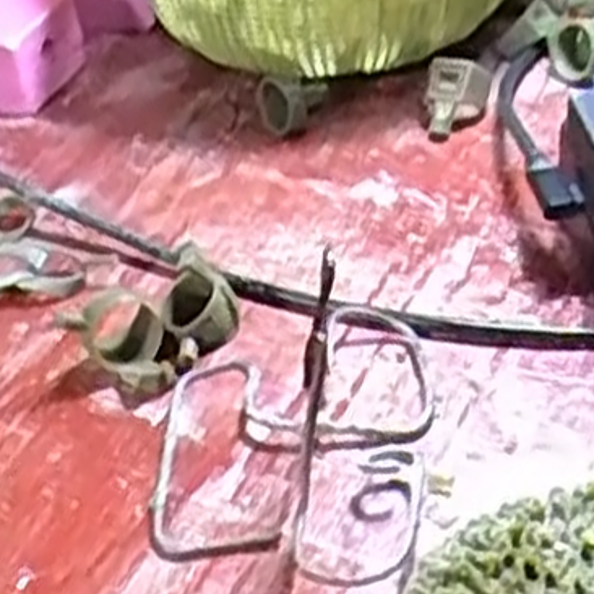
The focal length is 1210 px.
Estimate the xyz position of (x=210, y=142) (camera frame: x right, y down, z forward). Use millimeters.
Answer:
(-35, -62, 489)

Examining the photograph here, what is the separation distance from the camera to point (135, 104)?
1.710 ft

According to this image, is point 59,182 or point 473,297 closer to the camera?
point 473,297

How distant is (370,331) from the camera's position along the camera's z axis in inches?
14.76

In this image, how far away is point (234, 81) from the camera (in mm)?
522

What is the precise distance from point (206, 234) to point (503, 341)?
11.9cm

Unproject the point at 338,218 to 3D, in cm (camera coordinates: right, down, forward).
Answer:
(1.5, -2.8, 43.3)

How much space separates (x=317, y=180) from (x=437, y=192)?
0.046 meters

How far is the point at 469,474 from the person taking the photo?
32.7 centimetres

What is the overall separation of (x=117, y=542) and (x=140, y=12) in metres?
0.325

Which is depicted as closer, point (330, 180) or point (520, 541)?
point (520, 541)

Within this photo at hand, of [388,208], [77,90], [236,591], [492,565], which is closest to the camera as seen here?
[492,565]

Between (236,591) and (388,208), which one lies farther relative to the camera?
(388,208)

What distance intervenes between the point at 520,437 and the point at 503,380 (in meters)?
0.025

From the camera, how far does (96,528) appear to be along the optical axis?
1.047 ft

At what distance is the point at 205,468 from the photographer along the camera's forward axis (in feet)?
1.099

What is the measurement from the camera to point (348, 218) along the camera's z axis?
43.2 cm

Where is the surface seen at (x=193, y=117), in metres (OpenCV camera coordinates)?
(-0.043, -0.074, 0.503)

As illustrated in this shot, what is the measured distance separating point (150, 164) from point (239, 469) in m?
0.182

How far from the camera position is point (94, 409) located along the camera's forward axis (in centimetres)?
35.8

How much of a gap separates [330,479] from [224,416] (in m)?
0.042

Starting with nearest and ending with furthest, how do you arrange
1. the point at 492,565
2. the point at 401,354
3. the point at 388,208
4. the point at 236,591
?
1. the point at 492,565
2. the point at 236,591
3. the point at 401,354
4. the point at 388,208

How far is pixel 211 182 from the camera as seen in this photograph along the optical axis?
460 millimetres
